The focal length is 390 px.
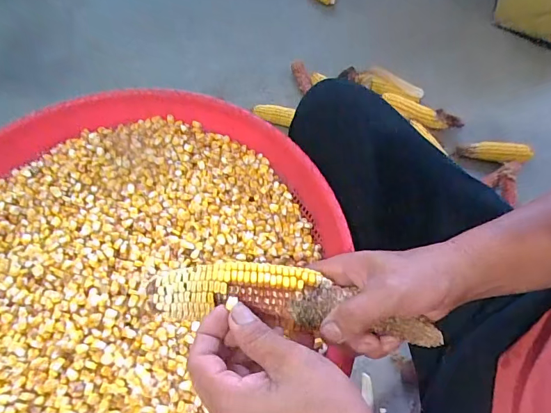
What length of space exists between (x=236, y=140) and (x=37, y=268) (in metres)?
0.257

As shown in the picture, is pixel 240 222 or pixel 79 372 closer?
pixel 79 372

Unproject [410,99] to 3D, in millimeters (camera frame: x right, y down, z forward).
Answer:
(353, -282, 1016)

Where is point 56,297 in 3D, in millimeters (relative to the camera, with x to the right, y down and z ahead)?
(-219, 91, 387)

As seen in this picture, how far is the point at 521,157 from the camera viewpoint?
96.2 centimetres

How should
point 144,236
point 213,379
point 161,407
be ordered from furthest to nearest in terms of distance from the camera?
point 144,236 > point 161,407 > point 213,379

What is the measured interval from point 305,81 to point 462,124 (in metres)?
0.424

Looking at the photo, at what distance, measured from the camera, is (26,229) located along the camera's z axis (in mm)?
433

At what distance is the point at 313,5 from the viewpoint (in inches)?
50.48

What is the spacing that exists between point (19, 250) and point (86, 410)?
7.43 inches

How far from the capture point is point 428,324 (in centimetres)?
28.8

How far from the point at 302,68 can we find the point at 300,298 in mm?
880

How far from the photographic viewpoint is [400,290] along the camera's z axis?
271mm

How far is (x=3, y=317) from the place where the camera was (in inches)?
14.94

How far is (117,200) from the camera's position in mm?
448

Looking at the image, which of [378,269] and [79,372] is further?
[79,372]

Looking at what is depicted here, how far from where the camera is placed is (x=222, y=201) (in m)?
0.441

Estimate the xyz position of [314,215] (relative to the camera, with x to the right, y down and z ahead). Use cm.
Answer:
(4.3, 1.0, 42.7)

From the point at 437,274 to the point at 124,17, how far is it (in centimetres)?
156.4

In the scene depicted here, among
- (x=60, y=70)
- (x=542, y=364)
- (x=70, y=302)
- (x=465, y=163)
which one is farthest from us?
(x=60, y=70)

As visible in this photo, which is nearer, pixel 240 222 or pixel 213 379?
pixel 213 379

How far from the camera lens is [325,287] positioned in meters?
0.293

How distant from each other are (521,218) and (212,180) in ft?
0.998
